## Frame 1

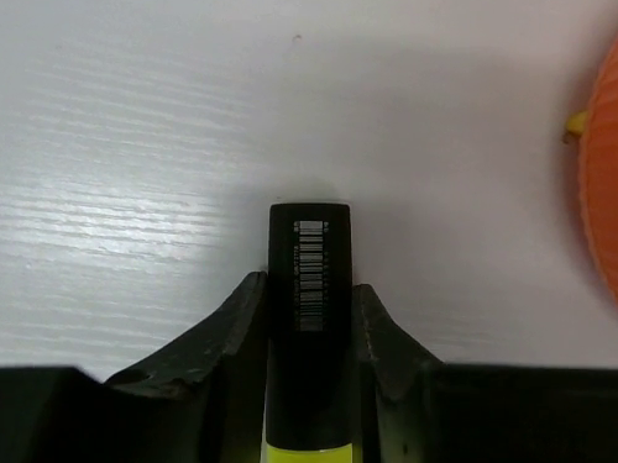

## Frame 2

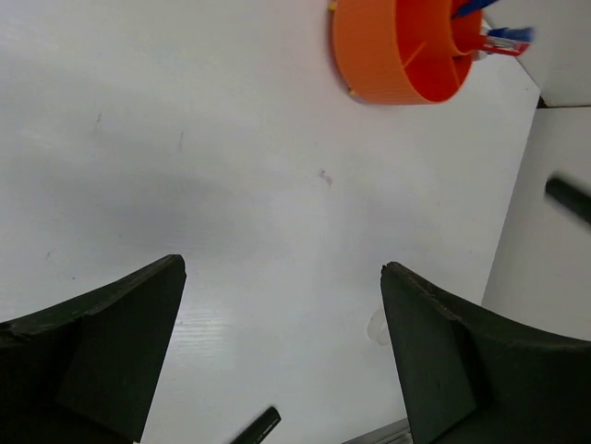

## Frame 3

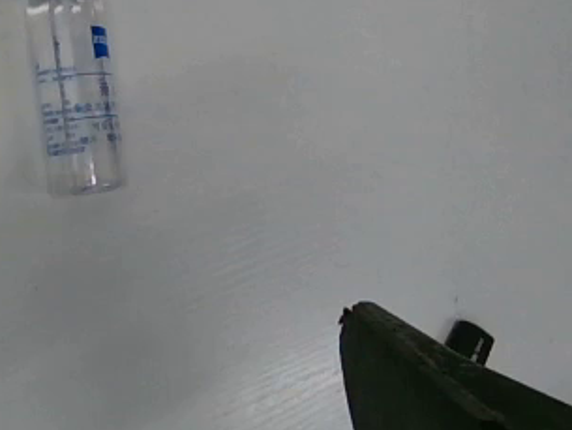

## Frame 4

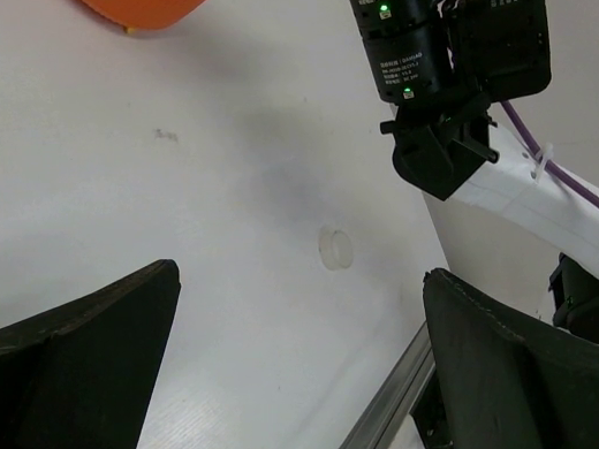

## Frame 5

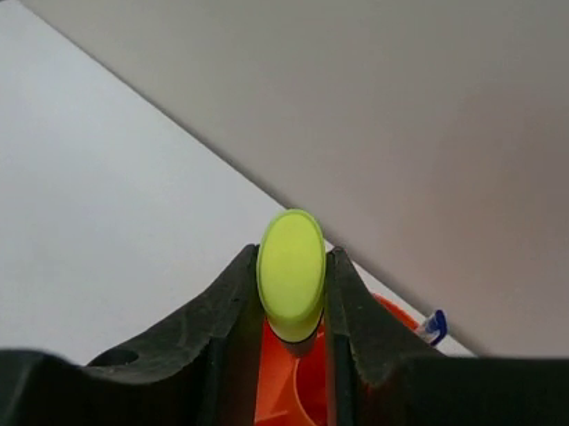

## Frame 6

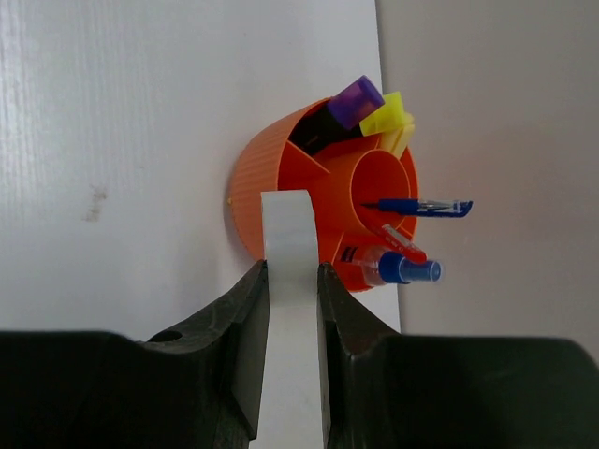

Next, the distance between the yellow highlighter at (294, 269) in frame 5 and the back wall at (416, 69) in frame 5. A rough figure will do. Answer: 240 millimeters
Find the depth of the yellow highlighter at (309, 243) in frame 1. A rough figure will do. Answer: The yellow highlighter at (309, 243) in frame 1 sits about 138 millimeters away.
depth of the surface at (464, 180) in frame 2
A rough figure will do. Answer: Maybe 628 millimeters.
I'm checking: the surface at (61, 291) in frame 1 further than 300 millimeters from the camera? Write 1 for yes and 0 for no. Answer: 0
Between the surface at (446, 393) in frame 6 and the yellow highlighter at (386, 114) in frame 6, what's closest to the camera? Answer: The surface at (446, 393) in frame 6 is closest.
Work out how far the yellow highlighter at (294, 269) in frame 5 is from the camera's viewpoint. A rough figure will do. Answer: I'd say 122 millimeters.
